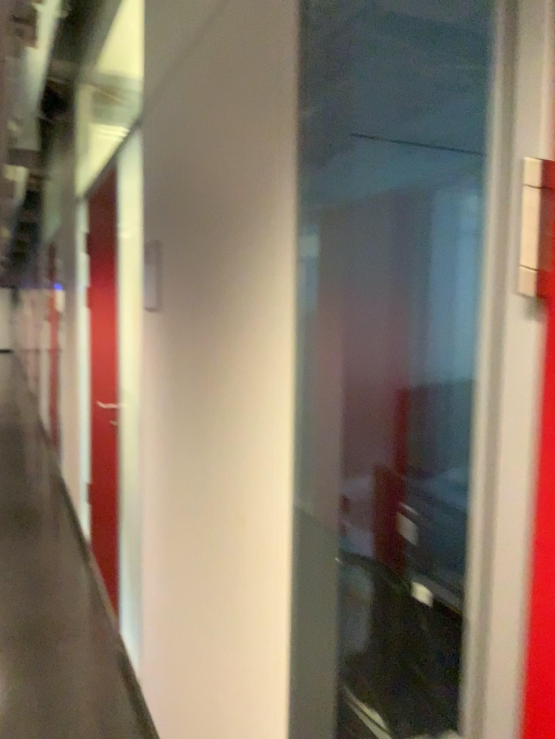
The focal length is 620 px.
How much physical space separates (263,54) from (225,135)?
0.25m

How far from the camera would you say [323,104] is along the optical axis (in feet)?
3.37

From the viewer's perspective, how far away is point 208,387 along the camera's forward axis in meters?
1.58

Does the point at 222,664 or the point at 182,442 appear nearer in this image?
the point at 222,664

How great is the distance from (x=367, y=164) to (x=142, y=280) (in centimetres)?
155

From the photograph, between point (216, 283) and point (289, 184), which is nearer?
point (289, 184)

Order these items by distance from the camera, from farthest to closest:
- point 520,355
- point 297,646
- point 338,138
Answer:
point 297,646
point 338,138
point 520,355

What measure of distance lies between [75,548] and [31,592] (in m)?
0.60

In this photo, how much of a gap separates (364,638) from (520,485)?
60 centimetres

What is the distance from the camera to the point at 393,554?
44.4 inches

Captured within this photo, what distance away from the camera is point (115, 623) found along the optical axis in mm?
2990

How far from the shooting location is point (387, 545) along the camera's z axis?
113cm

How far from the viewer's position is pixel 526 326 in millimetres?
596

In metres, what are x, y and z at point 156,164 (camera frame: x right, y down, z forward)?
(-0.41, -0.67, 2.10)

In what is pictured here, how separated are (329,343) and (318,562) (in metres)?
0.38

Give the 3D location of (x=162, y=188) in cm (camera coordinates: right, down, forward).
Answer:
(-38, -57, 206)

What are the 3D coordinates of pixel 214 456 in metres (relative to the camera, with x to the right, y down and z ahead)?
(-0.15, 0.23, 1.53)

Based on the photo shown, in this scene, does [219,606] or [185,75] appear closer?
[219,606]

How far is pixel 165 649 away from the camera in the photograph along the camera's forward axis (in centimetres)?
206

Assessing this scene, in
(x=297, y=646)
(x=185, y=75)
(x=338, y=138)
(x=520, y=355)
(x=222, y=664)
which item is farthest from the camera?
(x=185, y=75)

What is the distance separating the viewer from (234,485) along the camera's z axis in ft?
4.52

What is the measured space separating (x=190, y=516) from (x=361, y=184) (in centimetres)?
107

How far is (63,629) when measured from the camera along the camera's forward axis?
2932 mm
